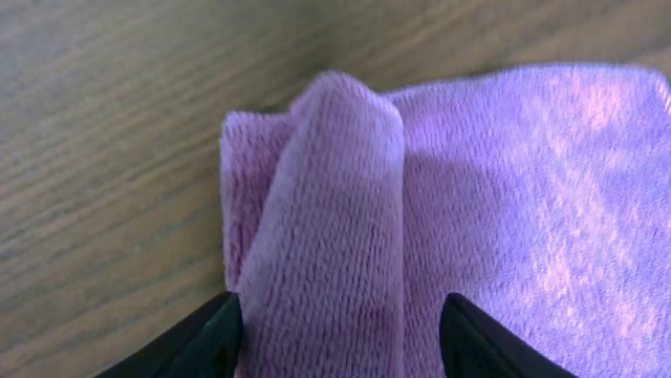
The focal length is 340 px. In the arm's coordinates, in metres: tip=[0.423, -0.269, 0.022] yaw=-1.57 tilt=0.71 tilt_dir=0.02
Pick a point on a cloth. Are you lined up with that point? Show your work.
Cloth: at (474, 187)
Going straight down, the gripper lands at: (334, 310)
Error right in the image ≈ 0.051 m
Error up in the image ≈ 0.042 m
Image right, in the arm's axes = (cos(yaw), sin(yaw)) = (cos(-1.57), sin(-1.57)) = (0.001, -1.000)
Image up, in the arm's axes = (-sin(yaw), cos(yaw)) = (1.000, 0.001)
Move = error right × image right + error up × image up = 0.051 × (0.001, -1.000) + 0.042 × (1.000, 0.001) = (0.042, -0.051) m
New position = tip + move = (0.423, -0.269) + (0.042, -0.051) = (0.465, -0.320) m
Distance to move = √(0.042² + (-0.051)²) = 0.066 m
Lined up (within 0.02 m)? 0.066 ≥ 0.02, so no
